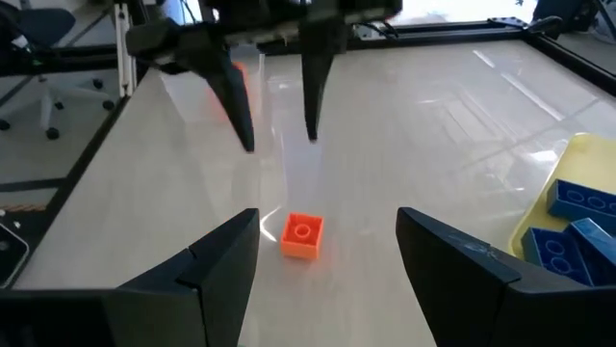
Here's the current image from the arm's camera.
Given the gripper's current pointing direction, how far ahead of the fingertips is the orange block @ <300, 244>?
The along-axis distance from the fingertips to the orange block @ <300, 244> works out to 13 cm.
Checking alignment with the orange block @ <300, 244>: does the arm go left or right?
The orange block @ <300, 244> lies to the gripper's left.
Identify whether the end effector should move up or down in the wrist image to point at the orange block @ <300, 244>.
In this camera frame, the fingers aim at the orange block @ <300, 244> once they move down.
